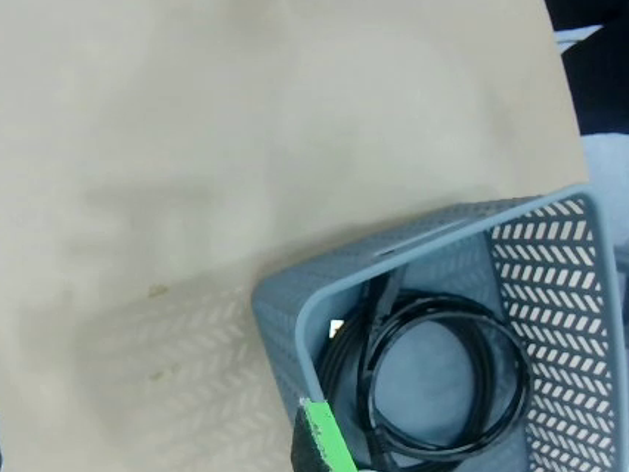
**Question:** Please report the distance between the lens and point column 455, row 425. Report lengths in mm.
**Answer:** about 433 millimeters

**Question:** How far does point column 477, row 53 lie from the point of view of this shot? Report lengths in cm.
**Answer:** about 42.4 centimeters

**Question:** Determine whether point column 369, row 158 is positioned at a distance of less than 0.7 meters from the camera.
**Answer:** yes

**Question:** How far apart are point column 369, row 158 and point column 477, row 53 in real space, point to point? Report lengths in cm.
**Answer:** about 14.2 centimeters

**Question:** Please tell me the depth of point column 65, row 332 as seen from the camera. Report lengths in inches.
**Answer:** about 12.7 inches

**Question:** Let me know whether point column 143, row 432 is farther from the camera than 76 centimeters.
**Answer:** no

